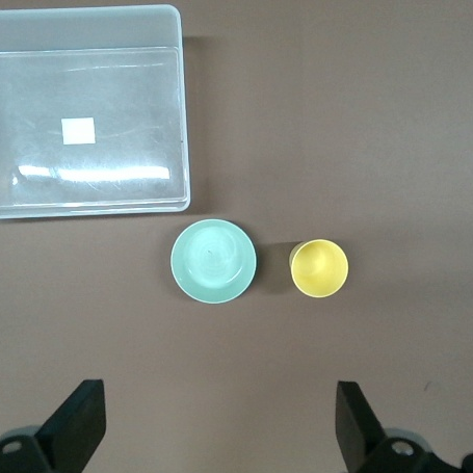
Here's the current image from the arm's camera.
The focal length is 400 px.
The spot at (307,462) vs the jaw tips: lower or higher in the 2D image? lower
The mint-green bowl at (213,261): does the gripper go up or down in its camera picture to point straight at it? up
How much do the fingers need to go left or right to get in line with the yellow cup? 5 inches right
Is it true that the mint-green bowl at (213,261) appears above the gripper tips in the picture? yes
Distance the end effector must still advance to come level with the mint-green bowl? around 18 inches
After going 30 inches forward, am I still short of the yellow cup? no
